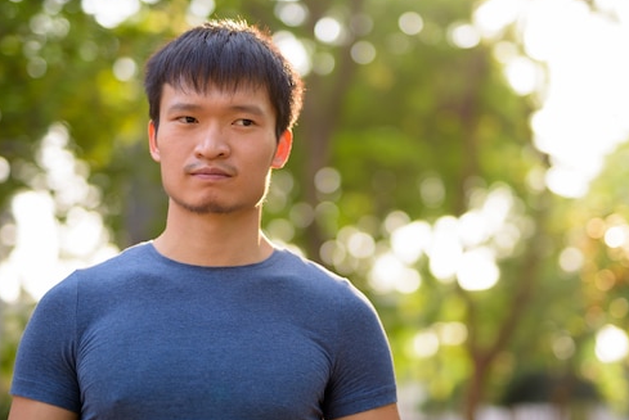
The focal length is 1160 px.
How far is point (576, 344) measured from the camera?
1764 inches

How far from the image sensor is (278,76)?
2.61m

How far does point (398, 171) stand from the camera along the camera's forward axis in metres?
26.6

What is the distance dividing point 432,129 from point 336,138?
2.51 m

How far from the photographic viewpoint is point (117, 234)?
22942mm

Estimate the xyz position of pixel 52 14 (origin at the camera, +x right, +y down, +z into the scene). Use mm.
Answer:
(-3115, -2322, 13898)

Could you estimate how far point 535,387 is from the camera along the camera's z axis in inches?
2192

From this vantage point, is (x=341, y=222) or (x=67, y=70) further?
(x=341, y=222)

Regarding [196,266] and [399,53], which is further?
[399,53]

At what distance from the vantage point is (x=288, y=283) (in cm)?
254

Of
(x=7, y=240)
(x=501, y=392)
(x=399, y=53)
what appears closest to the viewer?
(x=7, y=240)

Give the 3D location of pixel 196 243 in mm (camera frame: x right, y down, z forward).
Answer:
(-257, 73, 2531)

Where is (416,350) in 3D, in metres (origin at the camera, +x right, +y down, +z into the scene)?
(5.95, 8.20, 67.94)

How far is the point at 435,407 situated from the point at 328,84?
52556mm

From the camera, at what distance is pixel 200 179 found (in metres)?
2.48

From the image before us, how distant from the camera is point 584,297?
22.5m

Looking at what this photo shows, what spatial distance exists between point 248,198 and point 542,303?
3880cm

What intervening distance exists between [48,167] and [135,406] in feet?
52.2

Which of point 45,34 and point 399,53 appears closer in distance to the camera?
point 45,34

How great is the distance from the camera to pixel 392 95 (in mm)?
26473

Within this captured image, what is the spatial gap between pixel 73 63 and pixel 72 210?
6795 mm

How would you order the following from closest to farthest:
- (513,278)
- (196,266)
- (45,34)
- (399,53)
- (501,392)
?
(196,266) → (45,34) → (399,53) → (513,278) → (501,392)

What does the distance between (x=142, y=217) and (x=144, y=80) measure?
18755 mm
